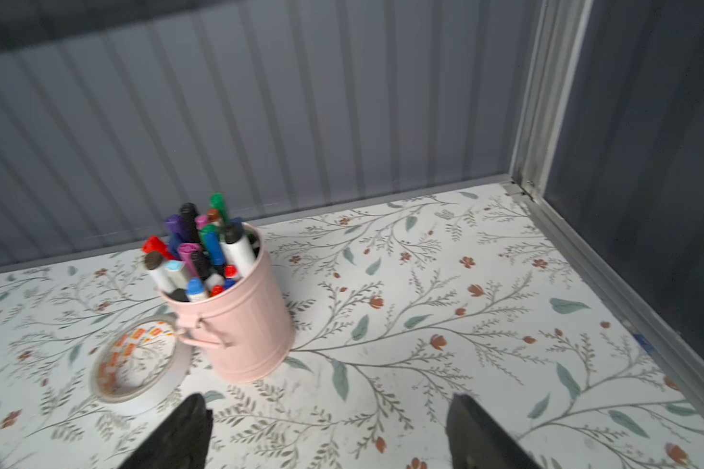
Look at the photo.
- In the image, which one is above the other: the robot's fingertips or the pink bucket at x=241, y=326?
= the pink bucket at x=241, y=326
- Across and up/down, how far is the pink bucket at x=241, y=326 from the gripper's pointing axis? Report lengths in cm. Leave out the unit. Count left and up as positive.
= (7.7, -10.1)
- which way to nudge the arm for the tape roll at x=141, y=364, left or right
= left
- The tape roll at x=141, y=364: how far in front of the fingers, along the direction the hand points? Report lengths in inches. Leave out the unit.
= 7.4
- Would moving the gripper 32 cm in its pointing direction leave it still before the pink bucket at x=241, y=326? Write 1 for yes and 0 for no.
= 0
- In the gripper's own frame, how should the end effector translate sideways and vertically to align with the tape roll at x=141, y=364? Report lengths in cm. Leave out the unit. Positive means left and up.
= (20.8, -19.3)
